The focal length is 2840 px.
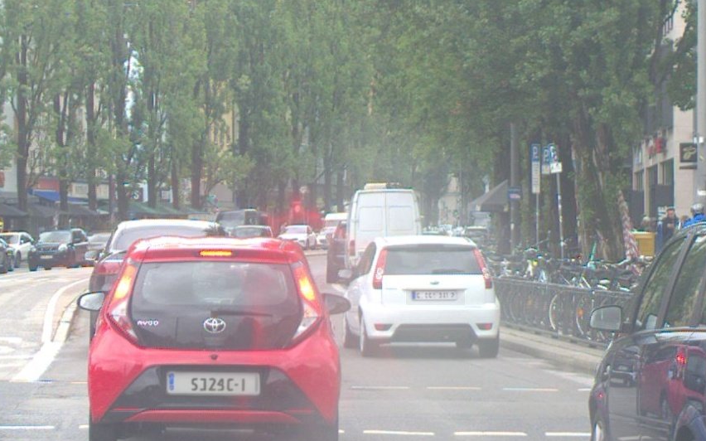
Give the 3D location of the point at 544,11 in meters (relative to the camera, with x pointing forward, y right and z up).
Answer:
(67.59, 4.51, 4.91)

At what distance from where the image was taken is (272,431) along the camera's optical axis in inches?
696

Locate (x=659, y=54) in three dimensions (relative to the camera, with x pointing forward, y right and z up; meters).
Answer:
(64.19, 6.85, 3.69)

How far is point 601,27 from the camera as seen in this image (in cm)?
6202

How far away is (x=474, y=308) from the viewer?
109 ft

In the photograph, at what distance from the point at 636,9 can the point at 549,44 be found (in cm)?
309

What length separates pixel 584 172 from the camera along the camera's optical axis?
73362 mm

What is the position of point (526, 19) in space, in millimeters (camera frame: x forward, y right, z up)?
(68147, 4135, 4748)

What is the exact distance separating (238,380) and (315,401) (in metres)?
0.50

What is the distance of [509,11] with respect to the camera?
211 ft

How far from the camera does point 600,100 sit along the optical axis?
6637 cm

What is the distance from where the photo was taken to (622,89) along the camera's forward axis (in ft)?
212

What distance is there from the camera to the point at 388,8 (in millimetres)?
66775

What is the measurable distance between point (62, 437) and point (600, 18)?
46.4 m

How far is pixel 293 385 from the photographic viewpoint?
17.5 m
